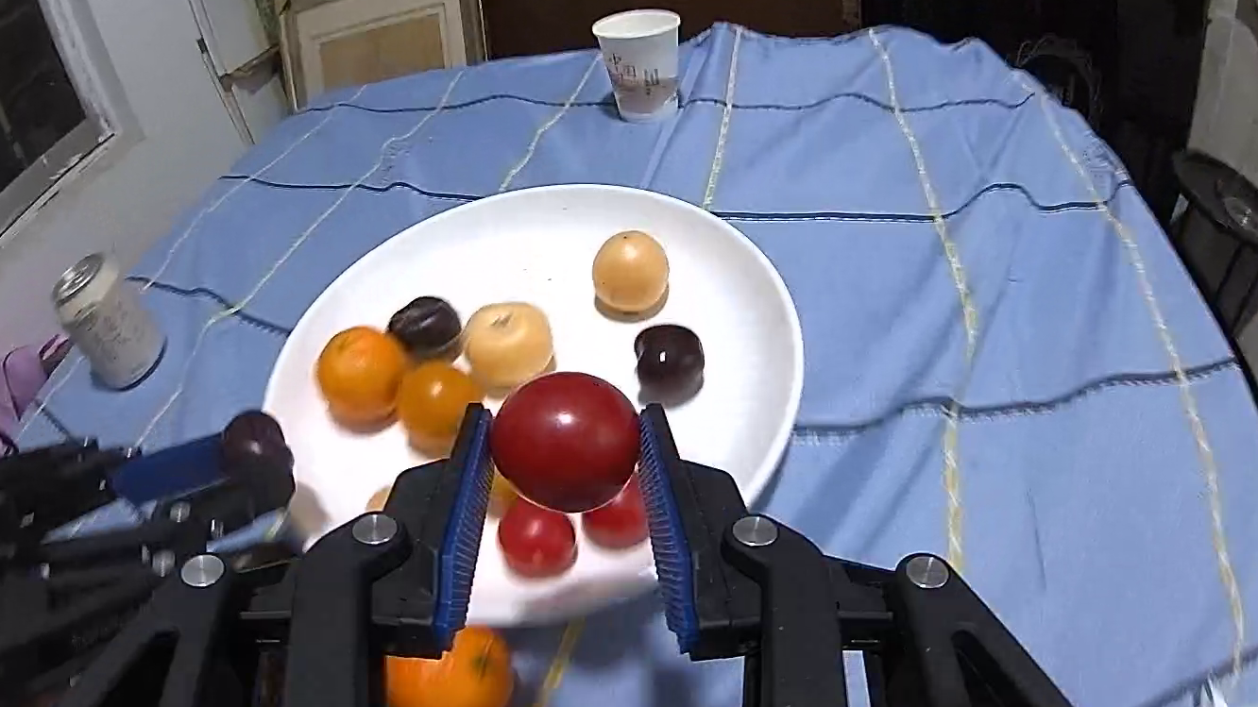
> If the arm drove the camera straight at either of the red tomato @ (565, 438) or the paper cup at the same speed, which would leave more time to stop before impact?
the paper cup
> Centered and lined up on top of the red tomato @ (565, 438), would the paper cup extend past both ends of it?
yes
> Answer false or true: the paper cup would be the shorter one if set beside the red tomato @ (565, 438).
false
